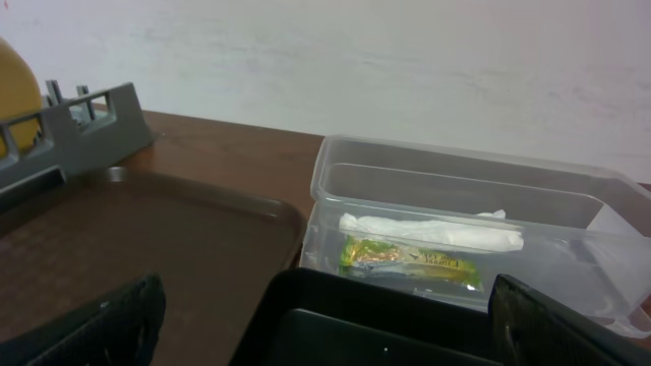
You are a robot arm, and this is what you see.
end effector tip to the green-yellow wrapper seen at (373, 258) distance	24 centimetres
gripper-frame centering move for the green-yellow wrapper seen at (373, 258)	right: 5 centimetres, down: 13 centimetres
